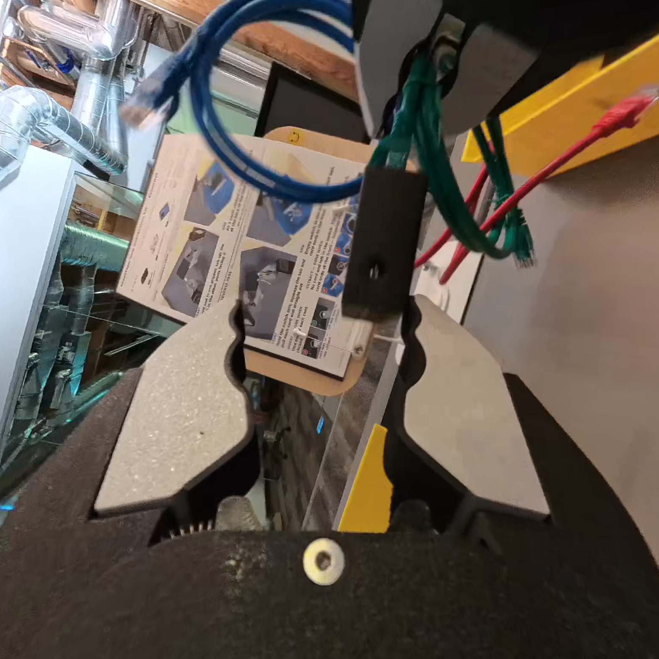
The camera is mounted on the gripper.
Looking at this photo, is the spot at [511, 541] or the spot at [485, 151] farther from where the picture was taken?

spot at [485, 151]

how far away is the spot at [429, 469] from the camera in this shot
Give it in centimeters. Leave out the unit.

6.7

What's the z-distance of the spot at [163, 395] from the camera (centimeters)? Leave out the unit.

8.1

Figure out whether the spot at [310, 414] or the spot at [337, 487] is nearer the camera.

spot at [337, 487]

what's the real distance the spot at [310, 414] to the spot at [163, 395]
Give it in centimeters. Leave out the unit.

399.7

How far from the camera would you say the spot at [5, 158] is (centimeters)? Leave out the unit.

211.0

